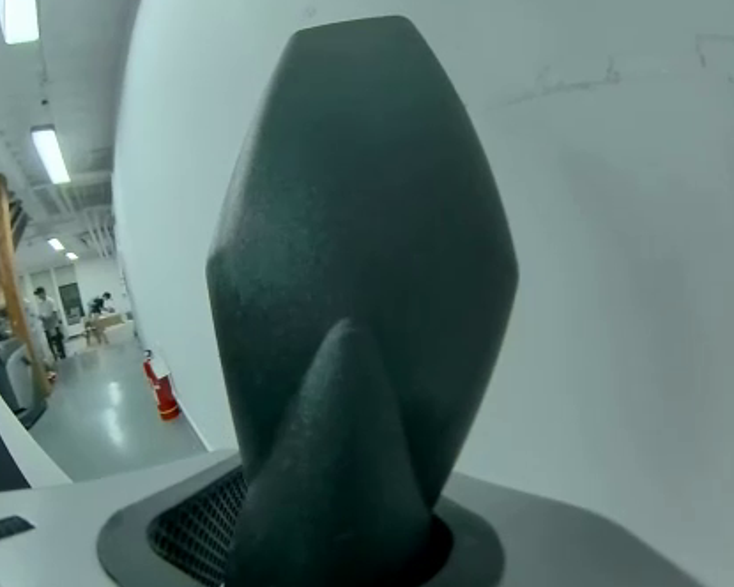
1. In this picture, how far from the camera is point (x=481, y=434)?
Point (x=481, y=434) sits about 0.176 metres away.
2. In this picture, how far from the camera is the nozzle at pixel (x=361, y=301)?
The nozzle at pixel (x=361, y=301) sits about 0.046 metres away.
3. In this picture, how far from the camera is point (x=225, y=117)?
Point (x=225, y=117) sits about 0.289 metres away.
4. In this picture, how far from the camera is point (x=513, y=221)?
Point (x=513, y=221) sits about 0.142 metres away.
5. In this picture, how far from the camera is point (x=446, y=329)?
Point (x=446, y=329) sits about 0.048 metres away.
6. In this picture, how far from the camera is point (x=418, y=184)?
Point (x=418, y=184) sits about 0.050 metres away.
